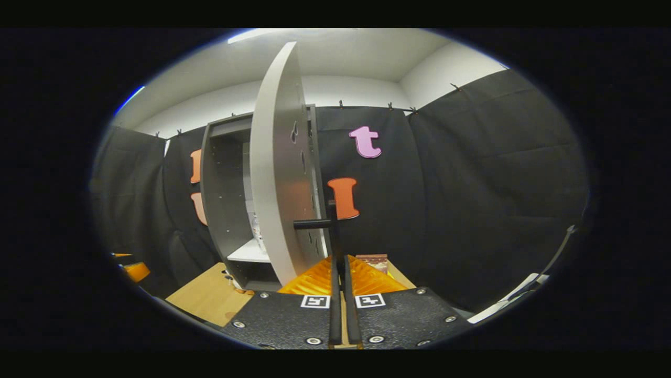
The camera sees the black bar handle seen at (314,223) at a depth of 101 millimetres.
Seen from the camera, the surface at (259,175) lies at a depth of 74 millimetres.
The surface at (263,167) sits 74 millimetres from the camera.
